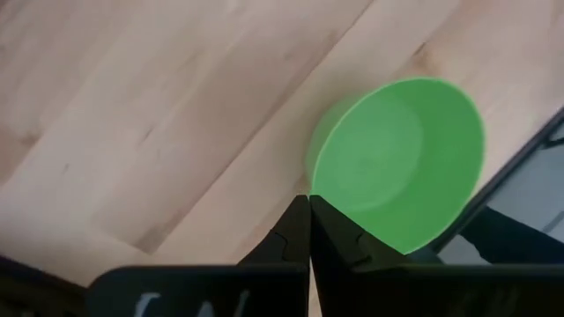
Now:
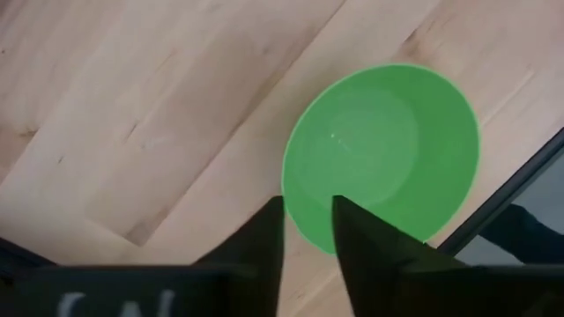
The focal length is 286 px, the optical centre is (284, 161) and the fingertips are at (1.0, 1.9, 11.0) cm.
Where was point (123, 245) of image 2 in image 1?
[132, 253]
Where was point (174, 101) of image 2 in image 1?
[194, 106]
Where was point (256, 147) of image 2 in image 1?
[273, 151]
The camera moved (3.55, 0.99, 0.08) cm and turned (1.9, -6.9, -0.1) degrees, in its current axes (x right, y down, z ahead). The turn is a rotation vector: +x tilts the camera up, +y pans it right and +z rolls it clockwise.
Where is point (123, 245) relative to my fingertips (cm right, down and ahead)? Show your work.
In image 1: (132, 253)
Lens distortion: small
Without the rotation = (132, 253) rotated by (-1.9, 6.9, 0.1) degrees = (172, 258)
Shift in x = 172 - 123 = 49 px
Pixels from centre = 172 - 284 = -112 px
Depth = (focal length · move right - pixels from centre · move ahead) / shift = (286 · 3.55 - (-112) · 0.08) / 49 = (1015.3 - (-8.96)) / 49 = 1024.26 / 49 = 20.9 cm
Right of the camera = (x - centre x) · depth / focal length = (123 - 284) · 20.9 / 286 = -11.8 cm
Down from the camera = (y - centre y) · depth / focal length = (245 - 161) · 20.9 / 286 = 6.1 cm
Offset = (right, down, depth) - fingertips = (-11.8, 6.1, 20.9) - (1.0, 1.9, 11.0) = (-12.8, 4.2, 9.9) cm
Between the fingers? no
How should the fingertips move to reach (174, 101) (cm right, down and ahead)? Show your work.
In image 1: (194, 106)
Lens distortion: small
Without the rotation = (194, 106) rotated by (-1.9, 6.9, 0.1) degrees = (231, 117)
Shift in x = 231 - 174 = 57 px
Pixels from centre = 231 - 284 = -53 px
Depth = (focal length · move right - pixels from centre · move ahead) / shift = (286 · 3.55 - (-53) · 0.08) / 57 = (1015.3 - (-4.24)) / 57 = 1019.54 / 57 = 17.9 cm
Right of the camera = (x - centre x) · depth / focal length = (174 - 284) · 17.9 / 286 = -6.9 cm
Down from the camera = (y - centre y) · depth / focal length = (101 - 161) · 17.9 / 286 = -3.8 cm
Offset = (right, down, depth) - fingertips = (-6.9, -3.8, 17.9) - (1.0, 1.9, 11.0) = (-7.9, -5.7, 6.9) cm
Between the fingers? no
